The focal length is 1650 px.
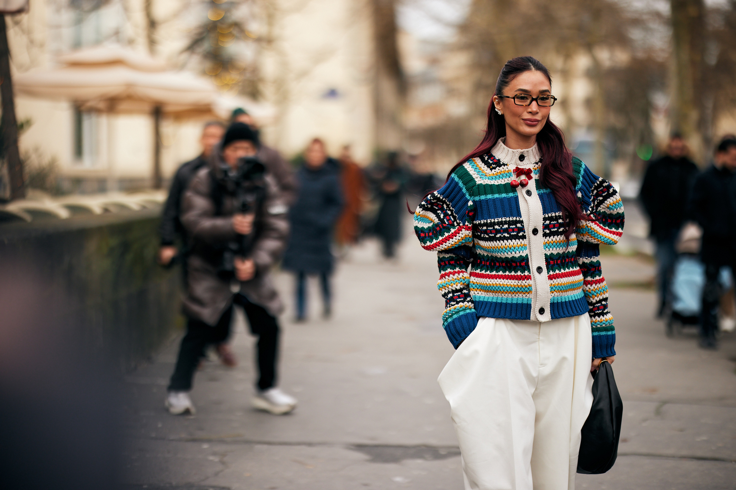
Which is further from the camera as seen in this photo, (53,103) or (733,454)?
(53,103)

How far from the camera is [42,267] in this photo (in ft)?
31.2

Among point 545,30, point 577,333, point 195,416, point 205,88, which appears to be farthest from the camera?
point 545,30

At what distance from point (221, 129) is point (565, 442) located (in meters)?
8.37

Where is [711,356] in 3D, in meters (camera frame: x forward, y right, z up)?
(14.33, 2.99, -0.97)

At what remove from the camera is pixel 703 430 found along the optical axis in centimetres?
1007

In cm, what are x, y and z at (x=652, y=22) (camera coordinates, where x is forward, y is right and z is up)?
(4440, 767, 602)

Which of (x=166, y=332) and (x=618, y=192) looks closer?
(x=618, y=192)

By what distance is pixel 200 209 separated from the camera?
10.6 metres

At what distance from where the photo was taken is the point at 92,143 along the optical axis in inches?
1475

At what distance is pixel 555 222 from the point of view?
5.88 m

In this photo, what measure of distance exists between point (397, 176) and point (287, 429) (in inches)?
872

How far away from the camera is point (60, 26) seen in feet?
63.1

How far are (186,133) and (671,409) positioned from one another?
124 ft

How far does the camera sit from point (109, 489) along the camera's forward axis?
25.3 ft

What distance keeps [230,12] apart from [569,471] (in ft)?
79.5

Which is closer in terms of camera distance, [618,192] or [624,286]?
[618,192]

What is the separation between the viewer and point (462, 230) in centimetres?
588

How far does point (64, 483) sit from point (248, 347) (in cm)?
806

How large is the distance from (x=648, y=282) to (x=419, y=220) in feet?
59.3

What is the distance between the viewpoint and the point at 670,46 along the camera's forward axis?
87.0ft

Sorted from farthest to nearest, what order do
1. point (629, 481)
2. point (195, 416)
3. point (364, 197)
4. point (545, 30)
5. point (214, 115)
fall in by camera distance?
point (545, 30), point (364, 197), point (214, 115), point (195, 416), point (629, 481)

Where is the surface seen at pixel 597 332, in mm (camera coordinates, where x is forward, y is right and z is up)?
(6110, 852, -325)
